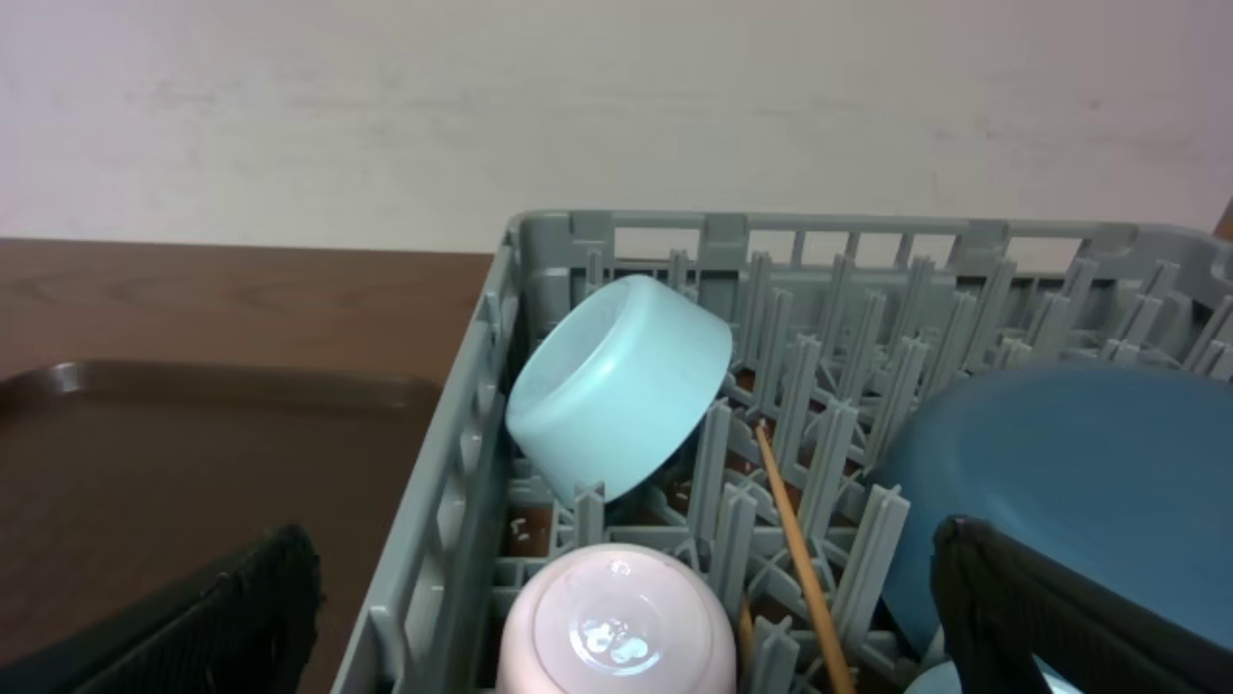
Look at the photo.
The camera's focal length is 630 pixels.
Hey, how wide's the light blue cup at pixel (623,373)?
Approximately 9.9 centimetres.
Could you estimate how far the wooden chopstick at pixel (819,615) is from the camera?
Approximately 25.1 centimetres.
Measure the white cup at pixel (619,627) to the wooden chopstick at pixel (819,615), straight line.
Approximately 13.7 centimetres.
